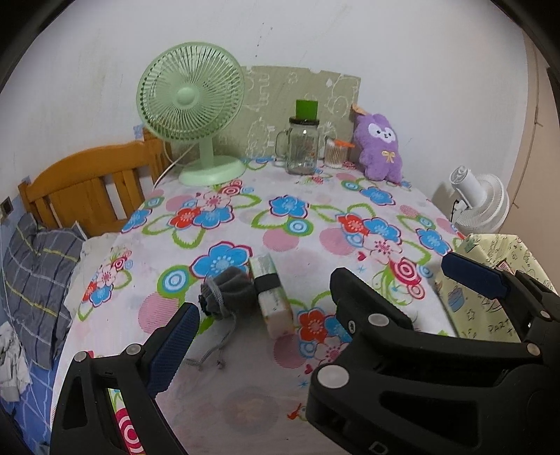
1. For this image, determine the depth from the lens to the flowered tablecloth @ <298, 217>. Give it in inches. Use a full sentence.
From the lens, the flowered tablecloth @ <298, 217> is about 14.4 in away.
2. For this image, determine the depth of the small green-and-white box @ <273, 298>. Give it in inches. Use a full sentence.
From the lens, the small green-and-white box @ <273, 298> is about 7.1 in away.
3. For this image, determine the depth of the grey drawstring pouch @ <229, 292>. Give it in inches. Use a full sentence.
From the lens, the grey drawstring pouch @ <229, 292> is about 8.0 in away.
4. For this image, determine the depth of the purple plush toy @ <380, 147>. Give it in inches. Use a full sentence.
From the lens, the purple plush toy @ <380, 147> is about 19.3 in away.
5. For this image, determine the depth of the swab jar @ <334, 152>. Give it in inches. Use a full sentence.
From the lens, the swab jar @ <334, 152> is about 21.2 in away.
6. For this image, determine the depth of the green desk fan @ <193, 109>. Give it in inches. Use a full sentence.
From the lens, the green desk fan @ <193, 109> is about 12.1 in away.
